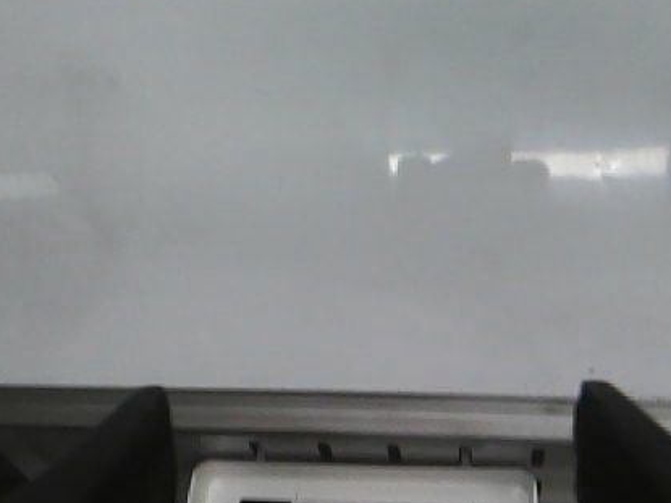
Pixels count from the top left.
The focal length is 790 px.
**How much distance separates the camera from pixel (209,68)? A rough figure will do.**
Around 32 cm.

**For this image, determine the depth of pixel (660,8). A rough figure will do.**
About 28 cm from the camera.

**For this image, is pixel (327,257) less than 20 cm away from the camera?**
no

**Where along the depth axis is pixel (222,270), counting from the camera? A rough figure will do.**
About 33 cm from the camera.

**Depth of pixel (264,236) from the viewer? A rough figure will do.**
33 cm from the camera.

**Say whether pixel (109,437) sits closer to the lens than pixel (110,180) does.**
yes

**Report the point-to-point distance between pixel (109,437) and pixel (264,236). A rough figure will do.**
Somewhere around 23 cm.

